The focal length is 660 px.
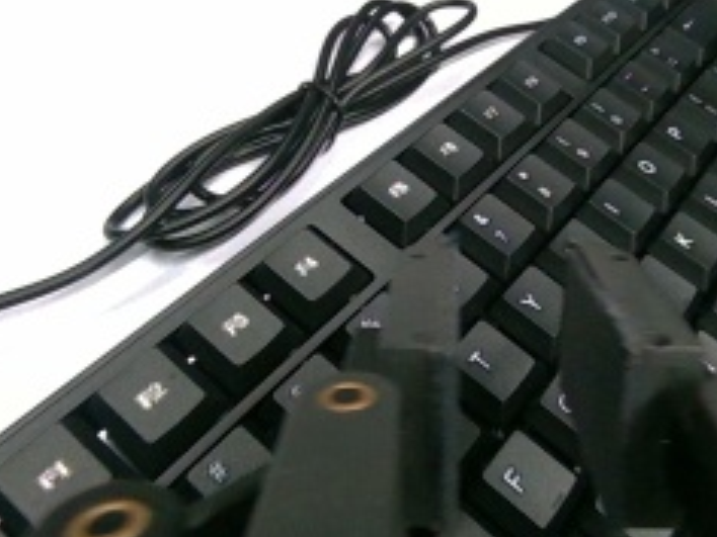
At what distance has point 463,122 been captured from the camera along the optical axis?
166mm

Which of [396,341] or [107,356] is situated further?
[107,356]

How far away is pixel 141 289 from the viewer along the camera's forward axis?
15.7cm

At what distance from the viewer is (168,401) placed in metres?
0.12

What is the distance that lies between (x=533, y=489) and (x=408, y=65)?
0.13 m

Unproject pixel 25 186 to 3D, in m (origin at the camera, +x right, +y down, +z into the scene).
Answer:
(-0.080, -0.020, 0.171)

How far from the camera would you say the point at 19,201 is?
16.8 centimetres

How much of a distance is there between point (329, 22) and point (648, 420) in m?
0.18

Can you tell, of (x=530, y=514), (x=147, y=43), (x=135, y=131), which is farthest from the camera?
(x=147, y=43)

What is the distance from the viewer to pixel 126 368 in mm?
123

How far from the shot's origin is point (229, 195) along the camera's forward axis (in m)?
0.16

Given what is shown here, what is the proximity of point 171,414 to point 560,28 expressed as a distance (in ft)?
0.50

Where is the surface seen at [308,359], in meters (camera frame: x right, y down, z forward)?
(-0.009, 0.017, 0.126)

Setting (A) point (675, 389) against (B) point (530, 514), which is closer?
(A) point (675, 389)

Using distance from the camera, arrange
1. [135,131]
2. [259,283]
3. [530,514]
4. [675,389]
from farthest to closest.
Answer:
1. [135,131]
2. [259,283]
3. [530,514]
4. [675,389]

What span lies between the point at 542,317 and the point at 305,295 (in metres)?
0.05

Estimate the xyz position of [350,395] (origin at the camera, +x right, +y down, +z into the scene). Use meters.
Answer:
(0.000, 0.013, 0.069)

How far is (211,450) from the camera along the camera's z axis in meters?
0.12

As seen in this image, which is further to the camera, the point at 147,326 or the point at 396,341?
the point at 147,326

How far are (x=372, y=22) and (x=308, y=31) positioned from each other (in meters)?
0.02

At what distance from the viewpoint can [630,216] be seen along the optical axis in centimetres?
15.3

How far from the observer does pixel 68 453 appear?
0.375 ft

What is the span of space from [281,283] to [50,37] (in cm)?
12.2
